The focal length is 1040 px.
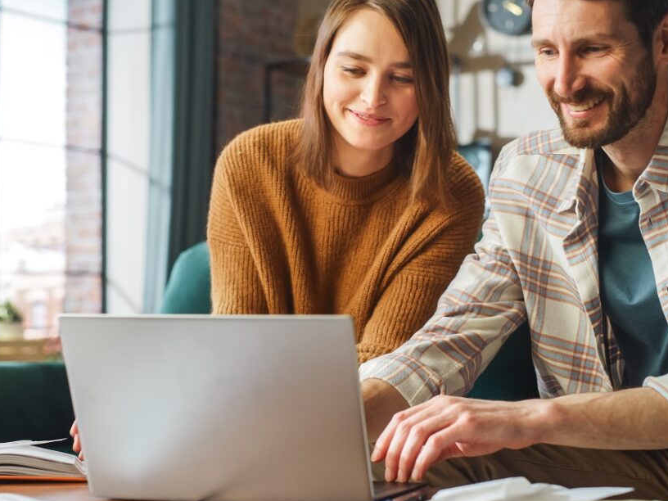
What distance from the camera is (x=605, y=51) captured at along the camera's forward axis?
5.17 ft

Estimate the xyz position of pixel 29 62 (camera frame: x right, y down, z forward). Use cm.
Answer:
(-134, -83, 465)

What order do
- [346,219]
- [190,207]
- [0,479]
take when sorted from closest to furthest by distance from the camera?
[0,479] < [346,219] < [190,207]

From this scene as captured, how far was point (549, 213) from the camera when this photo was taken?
5.60ft

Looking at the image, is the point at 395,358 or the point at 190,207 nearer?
the point at 395,358

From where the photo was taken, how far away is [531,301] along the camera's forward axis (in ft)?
5.66

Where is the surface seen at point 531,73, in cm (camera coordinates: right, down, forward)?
(95, -85, 496)

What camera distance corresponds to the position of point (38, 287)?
15.4ft

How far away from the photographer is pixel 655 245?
158 cm

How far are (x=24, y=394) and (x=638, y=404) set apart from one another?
4.17 feet

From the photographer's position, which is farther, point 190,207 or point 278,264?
point 190,207

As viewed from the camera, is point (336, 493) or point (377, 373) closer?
point (336, 493)

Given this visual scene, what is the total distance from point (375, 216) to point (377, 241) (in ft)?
0.16

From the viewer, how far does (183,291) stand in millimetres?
2444

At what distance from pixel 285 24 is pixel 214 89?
771 mm

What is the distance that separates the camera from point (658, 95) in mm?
1606

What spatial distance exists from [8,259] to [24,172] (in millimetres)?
389

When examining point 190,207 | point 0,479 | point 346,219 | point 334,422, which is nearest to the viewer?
point 334,422

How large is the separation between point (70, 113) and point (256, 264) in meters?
3.12

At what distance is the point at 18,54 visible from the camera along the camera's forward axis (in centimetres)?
459

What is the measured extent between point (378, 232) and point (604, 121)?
566 millimetres

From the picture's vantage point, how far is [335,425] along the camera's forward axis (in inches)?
40.5

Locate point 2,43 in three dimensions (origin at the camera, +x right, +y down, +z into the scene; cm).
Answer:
(-142, -89, 451)
